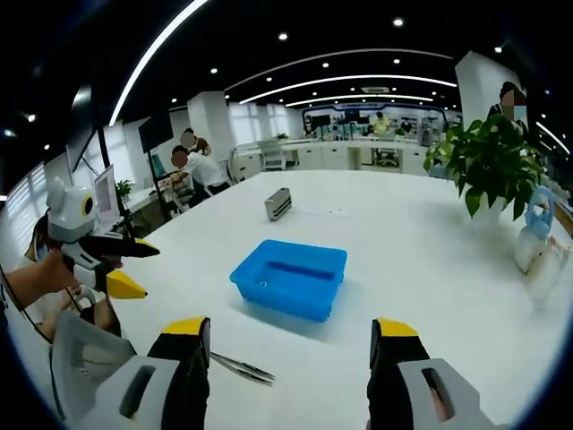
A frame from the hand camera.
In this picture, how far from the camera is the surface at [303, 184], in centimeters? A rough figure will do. 87
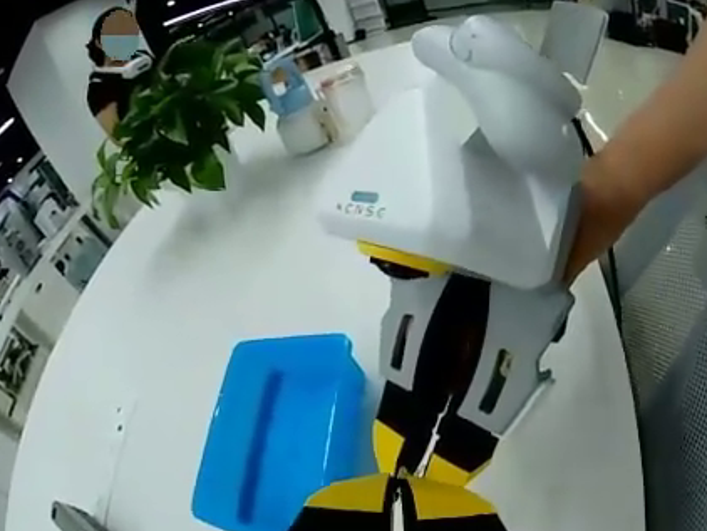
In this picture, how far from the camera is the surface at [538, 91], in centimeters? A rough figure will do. 7
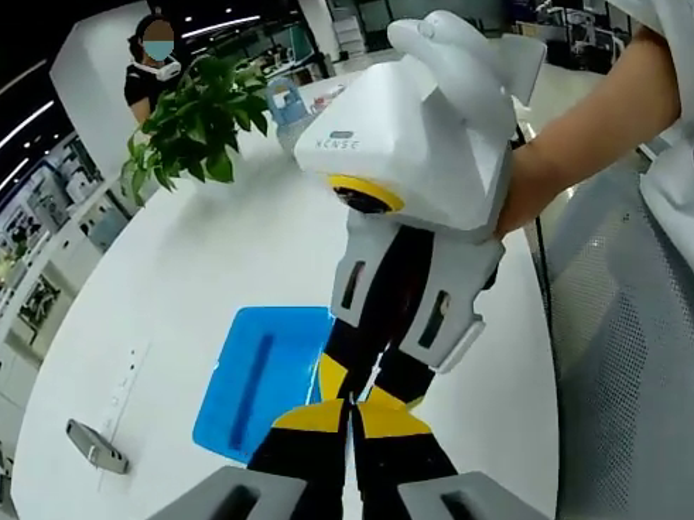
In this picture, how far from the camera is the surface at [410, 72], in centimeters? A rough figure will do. 9
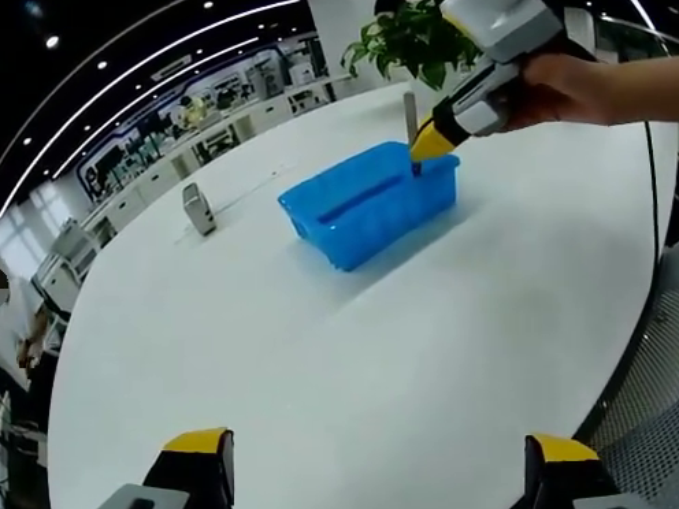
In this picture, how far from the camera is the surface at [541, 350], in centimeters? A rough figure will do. 15
